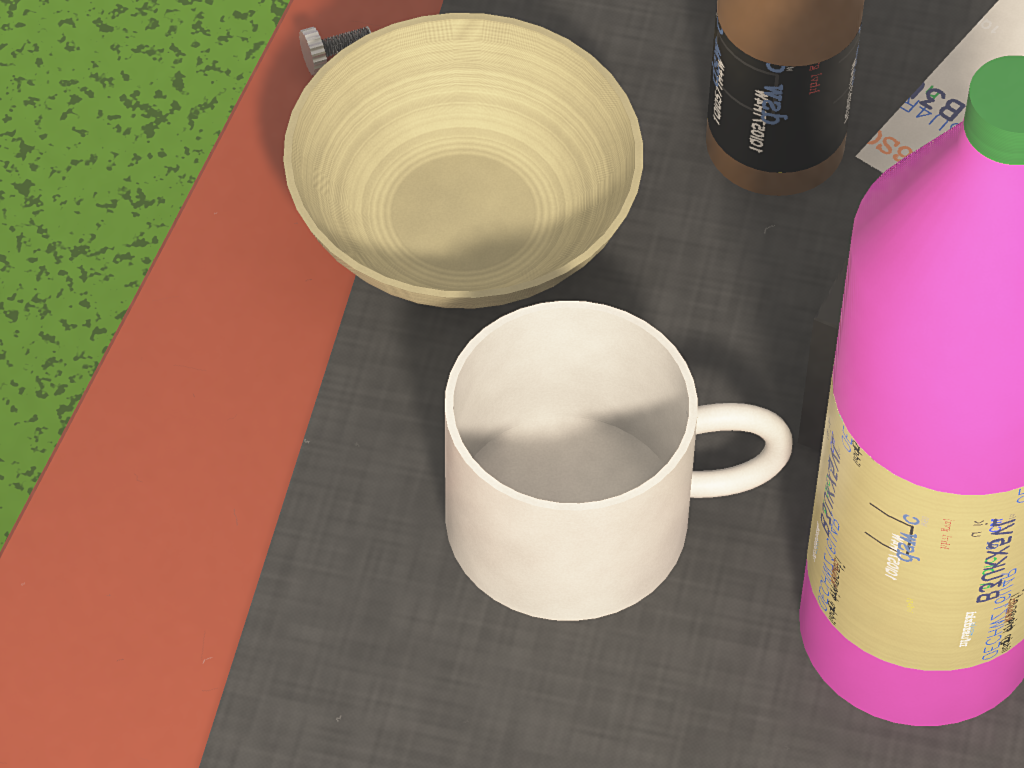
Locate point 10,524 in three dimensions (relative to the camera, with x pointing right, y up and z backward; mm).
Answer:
(-332, -93, -2558)

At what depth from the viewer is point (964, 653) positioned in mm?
1358

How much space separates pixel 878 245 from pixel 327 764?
0.307m

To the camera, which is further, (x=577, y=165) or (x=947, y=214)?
(x=577, y=165)

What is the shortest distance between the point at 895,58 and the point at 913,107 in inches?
1.03

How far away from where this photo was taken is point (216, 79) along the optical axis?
2772 millimetres

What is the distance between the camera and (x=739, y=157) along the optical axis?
1.522 m

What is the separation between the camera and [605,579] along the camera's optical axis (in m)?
1.403

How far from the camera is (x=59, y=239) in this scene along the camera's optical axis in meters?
2.690

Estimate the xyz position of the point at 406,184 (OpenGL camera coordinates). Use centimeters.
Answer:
(-4.2, 7.9, -153.0)

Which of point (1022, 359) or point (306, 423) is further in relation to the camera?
point (306, 423)

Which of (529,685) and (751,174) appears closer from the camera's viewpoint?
(529,685)

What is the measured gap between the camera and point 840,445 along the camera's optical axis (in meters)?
1.298

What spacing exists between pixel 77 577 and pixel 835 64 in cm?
34.7

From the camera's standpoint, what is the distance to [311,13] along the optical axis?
1.587 meters

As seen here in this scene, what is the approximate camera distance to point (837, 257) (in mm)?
1517

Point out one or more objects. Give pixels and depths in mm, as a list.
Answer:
- mug (581, 441): 1462 mm

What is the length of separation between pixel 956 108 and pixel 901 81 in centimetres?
2.6
